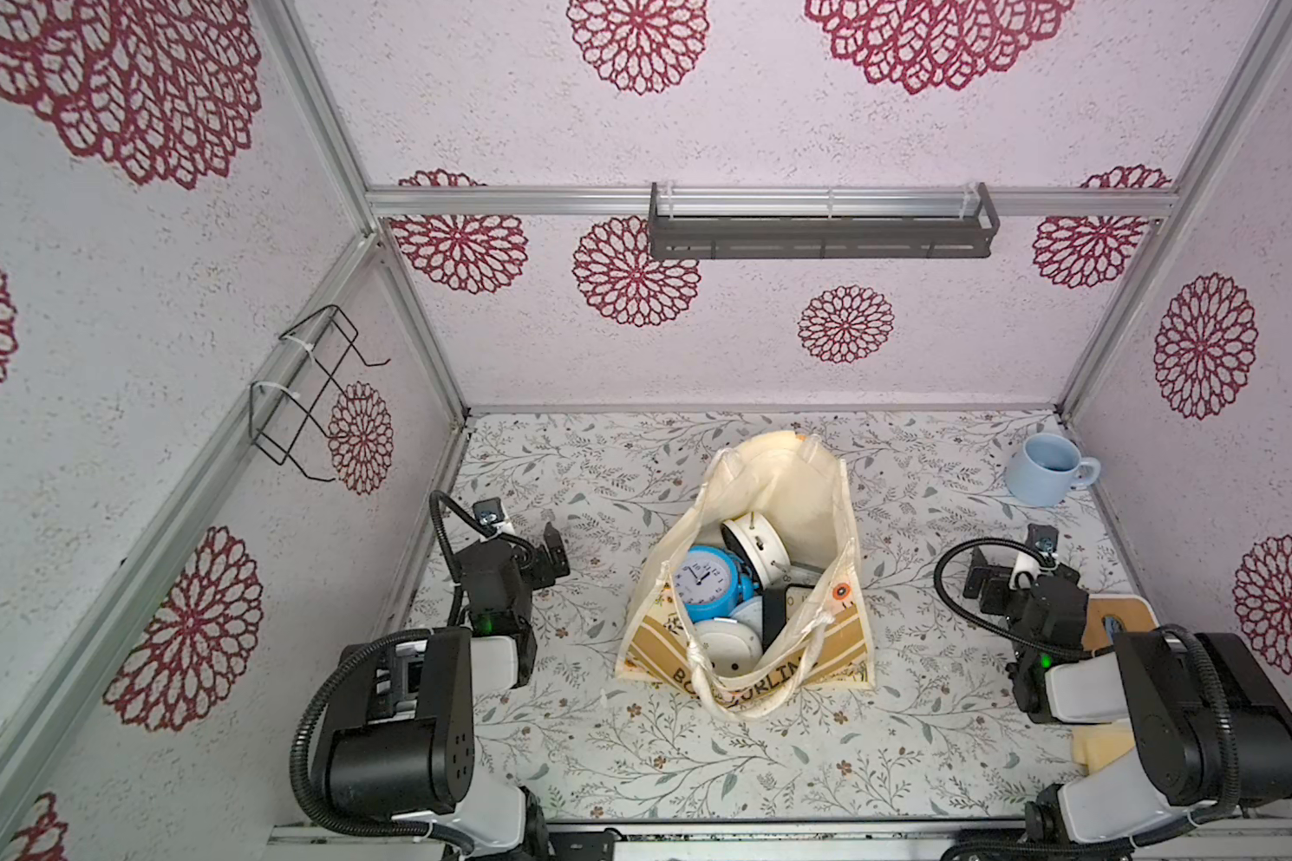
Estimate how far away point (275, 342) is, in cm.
78.4
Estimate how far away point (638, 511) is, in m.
1.086
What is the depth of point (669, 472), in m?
1.136
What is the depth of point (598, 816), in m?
0.793
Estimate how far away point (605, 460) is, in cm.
115.9
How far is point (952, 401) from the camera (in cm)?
127.9
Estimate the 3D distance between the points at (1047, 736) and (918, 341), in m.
0.670
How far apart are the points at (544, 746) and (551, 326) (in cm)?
68.1
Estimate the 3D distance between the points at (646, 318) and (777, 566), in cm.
51.9
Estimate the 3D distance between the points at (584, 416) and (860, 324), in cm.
54.0
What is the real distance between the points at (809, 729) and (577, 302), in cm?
76.6
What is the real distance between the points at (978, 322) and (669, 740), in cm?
85.6
